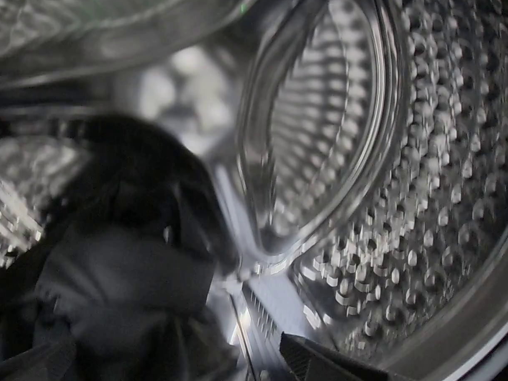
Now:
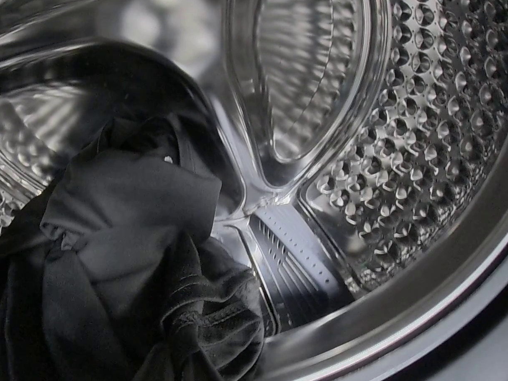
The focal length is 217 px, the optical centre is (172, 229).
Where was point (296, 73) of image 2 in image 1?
[301, 145]
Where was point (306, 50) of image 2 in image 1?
[313, 123]
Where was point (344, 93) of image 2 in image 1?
[348, 169]
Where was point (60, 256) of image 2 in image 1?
[52, 323]
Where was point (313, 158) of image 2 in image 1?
[310, 231]
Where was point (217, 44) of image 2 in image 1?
[232, 119]
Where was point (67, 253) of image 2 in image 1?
[59, 321]
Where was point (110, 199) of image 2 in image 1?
[106, 275]
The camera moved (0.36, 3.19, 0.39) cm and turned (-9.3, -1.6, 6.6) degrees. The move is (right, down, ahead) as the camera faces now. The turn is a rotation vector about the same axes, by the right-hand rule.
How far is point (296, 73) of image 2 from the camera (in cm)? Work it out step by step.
Match in image 1: (301, 145)
Lens distortion: too large to triangulate
Depth ≈ 18.8 cm
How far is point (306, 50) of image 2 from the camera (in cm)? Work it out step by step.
Match in image 1: (313, 123)
Lens distortion: too large to triangulate
Depth ≈ 16.8 cm
